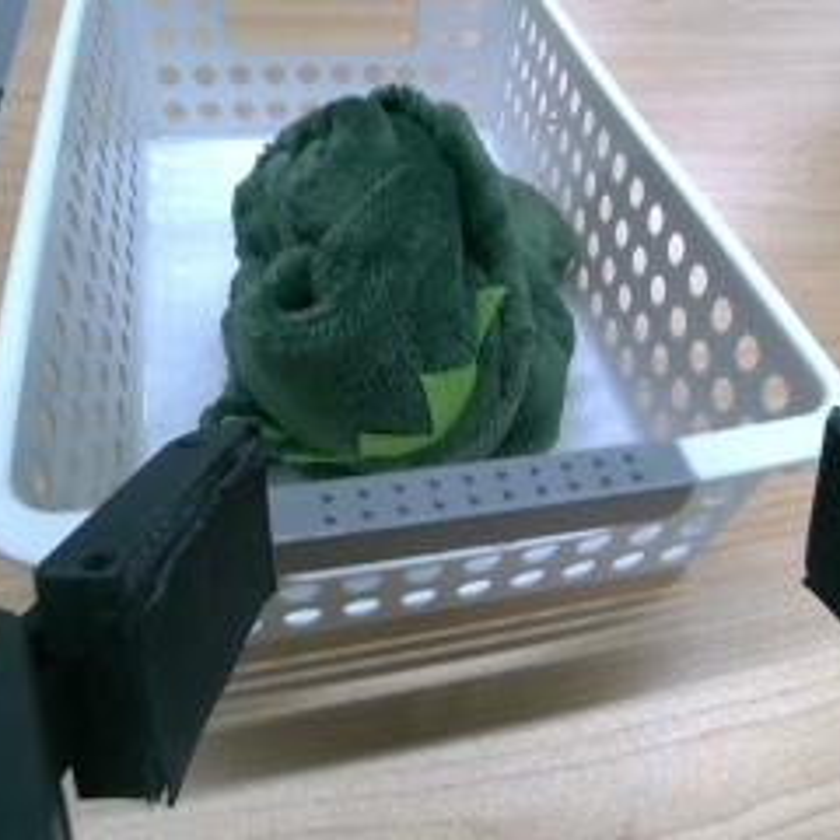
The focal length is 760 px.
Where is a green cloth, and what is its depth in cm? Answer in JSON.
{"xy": [397, 330], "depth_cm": 15.8}
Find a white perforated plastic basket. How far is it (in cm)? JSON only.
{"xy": [705, 383], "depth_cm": 20.8}
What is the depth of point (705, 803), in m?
0.18
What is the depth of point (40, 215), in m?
0.17
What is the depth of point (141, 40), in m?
0.29
